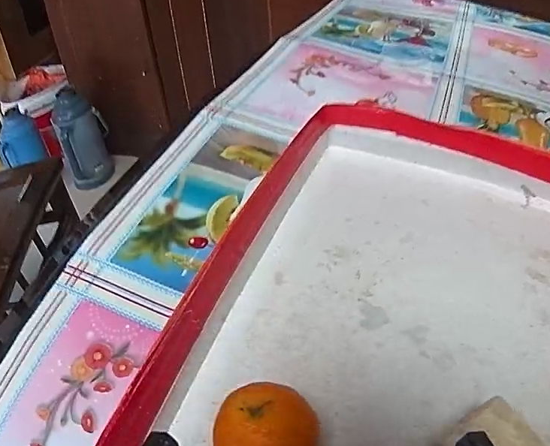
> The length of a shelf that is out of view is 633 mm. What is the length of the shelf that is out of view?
633 mm
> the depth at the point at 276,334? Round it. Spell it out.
eighteen centimetres
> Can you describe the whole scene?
A white tray with a red rim sits on a table covered with a colourful printed cloth, and an orange fruit rests in the tray near a pale object at the bottom edge. In the background there is dark brown wood panelling, with a grey jug-like container and a blue one standing off to the left.
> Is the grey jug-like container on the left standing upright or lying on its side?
The grey container is standing upright.
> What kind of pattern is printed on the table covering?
It has a patchwork of colourful panels showing flowers, fruit and palm-tree scenes.
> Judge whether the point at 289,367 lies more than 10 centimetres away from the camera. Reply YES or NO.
YES
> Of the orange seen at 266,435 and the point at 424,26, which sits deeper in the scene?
the point at 424,26
